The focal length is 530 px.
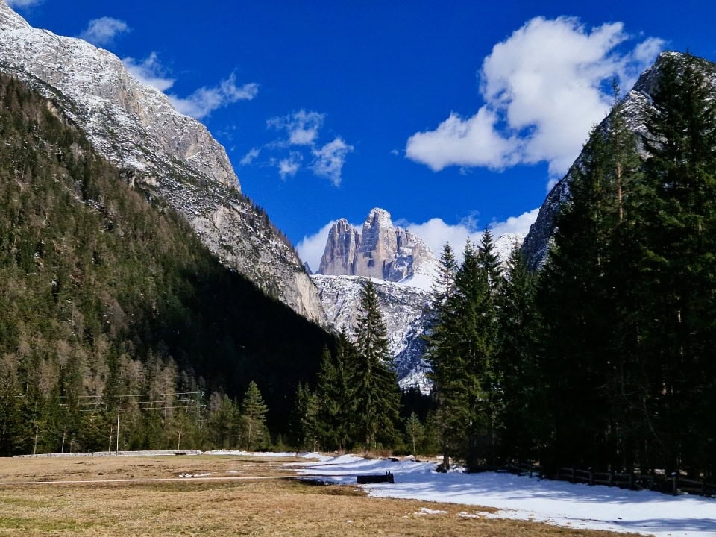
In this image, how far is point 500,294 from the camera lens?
3734cm

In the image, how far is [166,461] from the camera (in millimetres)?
54844

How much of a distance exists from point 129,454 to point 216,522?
226 ft

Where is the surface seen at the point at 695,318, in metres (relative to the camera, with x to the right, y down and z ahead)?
(11.63, 1.73, 18.22)

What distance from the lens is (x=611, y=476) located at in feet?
70.7

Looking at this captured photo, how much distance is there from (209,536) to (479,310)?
26878 mm

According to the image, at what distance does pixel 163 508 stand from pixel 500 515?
1133 centimetres

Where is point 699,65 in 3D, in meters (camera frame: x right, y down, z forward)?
(16.36, -9.74, 25.36)

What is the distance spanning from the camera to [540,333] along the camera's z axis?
2775cm

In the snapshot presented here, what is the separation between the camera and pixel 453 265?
43.6 metres

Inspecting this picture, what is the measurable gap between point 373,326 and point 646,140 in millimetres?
35515

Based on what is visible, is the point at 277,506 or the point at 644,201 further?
the point at 644,201

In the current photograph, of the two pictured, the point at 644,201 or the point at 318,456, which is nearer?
the point at 644,201

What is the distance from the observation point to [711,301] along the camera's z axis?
18.1 metres

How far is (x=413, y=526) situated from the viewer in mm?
14617

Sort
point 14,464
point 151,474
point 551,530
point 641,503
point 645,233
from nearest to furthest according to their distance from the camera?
point 551,530, point 641,503, point 645,233, point 151,474, point 14,464

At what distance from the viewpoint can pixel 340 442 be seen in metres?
62.1

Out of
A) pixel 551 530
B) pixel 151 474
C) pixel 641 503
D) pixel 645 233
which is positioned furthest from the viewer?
pixel 151 474

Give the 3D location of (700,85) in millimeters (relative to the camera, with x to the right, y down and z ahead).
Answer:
(14589, -7795, 22516)

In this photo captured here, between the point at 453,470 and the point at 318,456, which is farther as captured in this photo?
the point at 318,456

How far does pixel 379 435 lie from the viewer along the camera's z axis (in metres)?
55.7

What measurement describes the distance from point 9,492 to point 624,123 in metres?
35.2

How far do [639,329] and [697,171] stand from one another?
690cm
